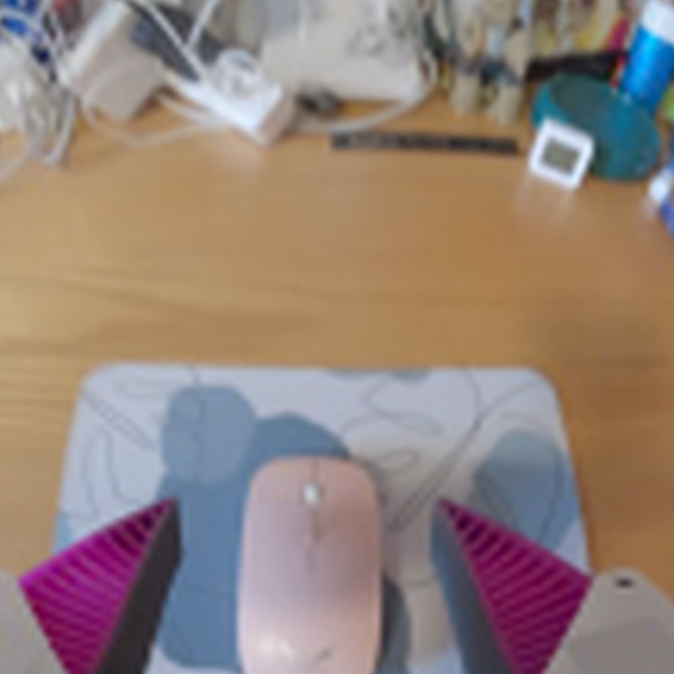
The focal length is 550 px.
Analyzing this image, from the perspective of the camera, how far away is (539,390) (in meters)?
0.351

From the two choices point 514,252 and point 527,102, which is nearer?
point 514,252

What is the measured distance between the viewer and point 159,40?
1.317ft

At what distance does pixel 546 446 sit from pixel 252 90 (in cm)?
36.8

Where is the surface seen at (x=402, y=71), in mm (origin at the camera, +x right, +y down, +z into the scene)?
(71, -271, 514)

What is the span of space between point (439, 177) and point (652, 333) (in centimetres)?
22.7

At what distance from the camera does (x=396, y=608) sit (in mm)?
270

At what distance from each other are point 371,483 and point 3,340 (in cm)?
27.5

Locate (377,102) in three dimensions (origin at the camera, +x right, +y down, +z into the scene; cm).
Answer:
(4.4, -23.5, 51.5)

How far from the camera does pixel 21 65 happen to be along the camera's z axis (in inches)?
17.33

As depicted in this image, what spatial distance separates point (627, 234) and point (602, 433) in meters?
0.211

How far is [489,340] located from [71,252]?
322 millimetres

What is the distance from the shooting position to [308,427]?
0.326 meters

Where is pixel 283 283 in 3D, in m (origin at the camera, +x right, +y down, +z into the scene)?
(-0.038, -0.038, 0.388)

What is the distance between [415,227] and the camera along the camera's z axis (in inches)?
16.80

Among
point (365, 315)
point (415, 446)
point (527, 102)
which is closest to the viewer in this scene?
point (415, 446)

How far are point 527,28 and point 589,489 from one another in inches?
16.76

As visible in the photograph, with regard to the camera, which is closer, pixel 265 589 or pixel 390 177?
pixel 265 589

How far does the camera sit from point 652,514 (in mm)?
308

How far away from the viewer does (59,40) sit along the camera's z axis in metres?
0.469

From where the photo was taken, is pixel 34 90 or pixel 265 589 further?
pixel 34 90

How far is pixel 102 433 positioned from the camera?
311 millimetres

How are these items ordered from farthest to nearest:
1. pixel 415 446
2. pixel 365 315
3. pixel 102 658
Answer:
pixel 365 315, pixel 415 446, pixel 102 658
